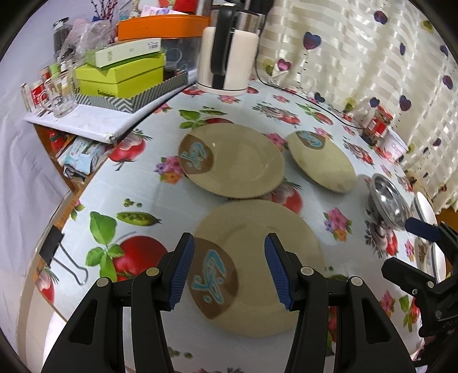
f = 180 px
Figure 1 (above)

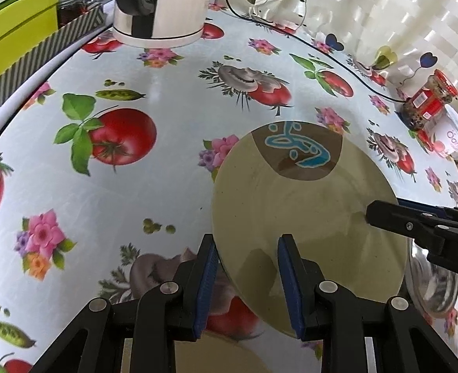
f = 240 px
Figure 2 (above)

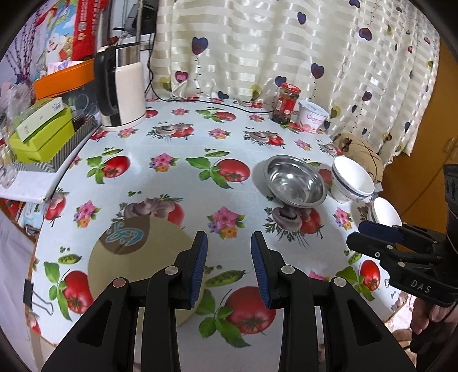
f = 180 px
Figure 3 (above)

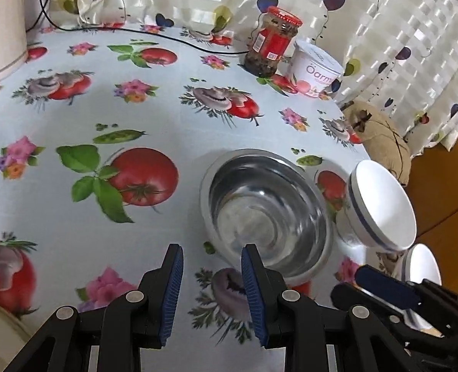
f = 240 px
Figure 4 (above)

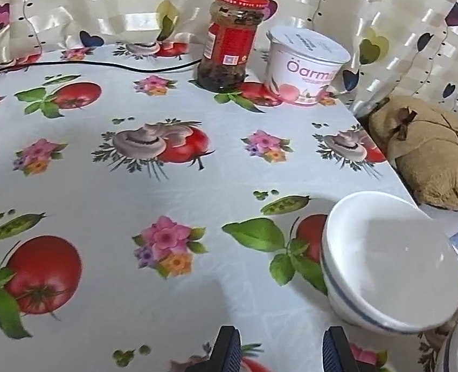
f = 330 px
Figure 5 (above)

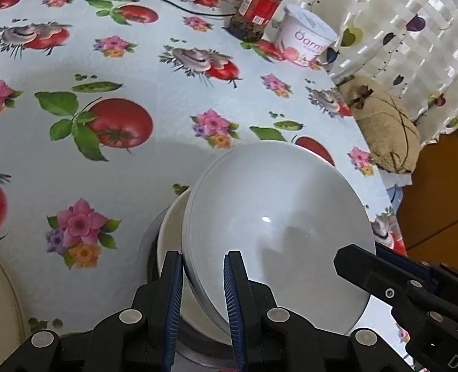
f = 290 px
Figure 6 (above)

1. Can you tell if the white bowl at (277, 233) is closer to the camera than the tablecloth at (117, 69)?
yep
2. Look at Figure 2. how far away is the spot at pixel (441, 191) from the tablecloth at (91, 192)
I get 514 millimeters.
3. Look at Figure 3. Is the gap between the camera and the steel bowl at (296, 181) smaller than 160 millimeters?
nope
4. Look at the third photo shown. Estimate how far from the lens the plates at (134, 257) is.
The plates at (134, 257) sit about 185 millimeters away.
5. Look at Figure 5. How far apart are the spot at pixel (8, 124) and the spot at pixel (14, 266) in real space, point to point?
Just about 201 millimeters.
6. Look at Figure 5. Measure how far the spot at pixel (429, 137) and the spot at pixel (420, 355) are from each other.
That's roughly 453 millimeters.
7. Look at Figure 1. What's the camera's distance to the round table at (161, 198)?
I'd say 199 millimeters.
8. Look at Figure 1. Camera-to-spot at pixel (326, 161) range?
I'd say 286 millimeters.
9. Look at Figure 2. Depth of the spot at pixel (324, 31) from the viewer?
Looks like 397 millimeters.
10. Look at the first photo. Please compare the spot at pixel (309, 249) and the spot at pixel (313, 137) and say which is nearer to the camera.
The nearer one is the spot at pixel (309, 249).
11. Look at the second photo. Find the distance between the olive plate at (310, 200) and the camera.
About 152 millimeters from the camera.
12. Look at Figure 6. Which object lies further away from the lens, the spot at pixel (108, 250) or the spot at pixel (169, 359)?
The spot at pixel (108, 250) is more distant.
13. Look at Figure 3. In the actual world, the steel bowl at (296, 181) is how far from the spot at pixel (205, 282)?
~260 millimeters
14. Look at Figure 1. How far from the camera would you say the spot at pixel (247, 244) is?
178 millimeters from the camera.
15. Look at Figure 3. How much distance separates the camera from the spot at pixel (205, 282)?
Estimated at 202 millimeters.
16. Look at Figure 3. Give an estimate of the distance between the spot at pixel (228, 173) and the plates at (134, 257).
They're about 222 millimeters apart.
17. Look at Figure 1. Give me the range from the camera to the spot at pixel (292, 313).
Around 134 millimeters.
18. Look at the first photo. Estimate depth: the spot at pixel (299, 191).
Estimated at 238 millimeters.
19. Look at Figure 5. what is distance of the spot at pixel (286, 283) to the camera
Close to 244 millimeters.
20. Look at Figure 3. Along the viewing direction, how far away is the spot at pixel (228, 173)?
335 millimeters, roughly.
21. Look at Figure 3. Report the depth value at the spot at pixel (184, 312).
I'd estimate 163 millimeters.
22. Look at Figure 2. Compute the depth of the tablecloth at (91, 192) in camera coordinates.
Depth: 172 millimeters.
